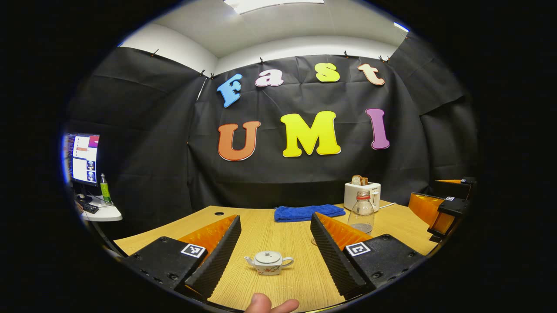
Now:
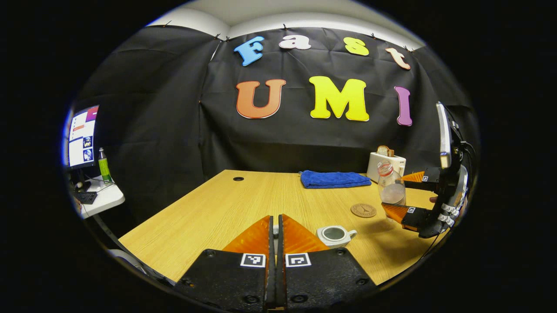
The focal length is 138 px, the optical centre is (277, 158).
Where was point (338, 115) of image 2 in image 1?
[309, 152]
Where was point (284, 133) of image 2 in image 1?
[259, 172]
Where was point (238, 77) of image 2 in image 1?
[220, 119]
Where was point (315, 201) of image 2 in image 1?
[279, 233]
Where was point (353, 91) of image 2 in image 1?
[323, 124]
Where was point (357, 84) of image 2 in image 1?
[327, 116]
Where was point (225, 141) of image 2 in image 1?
[210, 180]
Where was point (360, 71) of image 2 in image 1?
[330, 101]
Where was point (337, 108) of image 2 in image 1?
[307, 144]
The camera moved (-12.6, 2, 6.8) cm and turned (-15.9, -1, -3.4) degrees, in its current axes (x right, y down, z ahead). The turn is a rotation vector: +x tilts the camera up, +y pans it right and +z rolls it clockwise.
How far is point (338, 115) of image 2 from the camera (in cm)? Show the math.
Match in image 1: (309, 152)
Lens distortion: too large to triangulate
Depth by eye: about 66.5 cm
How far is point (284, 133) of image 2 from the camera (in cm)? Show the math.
Match in image 1: (259, 172)
Lens distortion: small
Corrected for the turn = (259, 172) rotated by (15.9, 1, 3.4) degrees = (262, 132)
Parallax in x = 262 - 284 = -22 px
Pixels from centre = 262 - 277 = -15 px
Depth = (focal length * move right - pixels from centre * move ahead) / parallax = (138 * (-12.6) - (-15) * 6.8) / (-22) = (-1738.8 - (-102)) / (-22) = -1636.8 / (-22) = 74.4 cm
